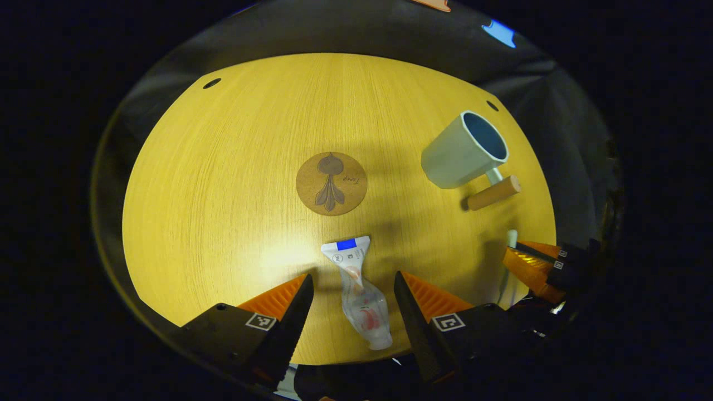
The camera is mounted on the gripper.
[request] A person stands in front of the camera, facing it. Which of their hands, left or right, is farther from the cup? Format: JSON
[reply] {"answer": "right"}
[request] If you kept only the pixel columns with index below width / 2, would the cup still be visible? Format: JSON
[reply] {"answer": "no"}
[request] If y increases upward from the bottom of the image, is the y of the cup minus the y of the toothpaste tube positive or negative? Format: JSON
[reply] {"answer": "positive"}
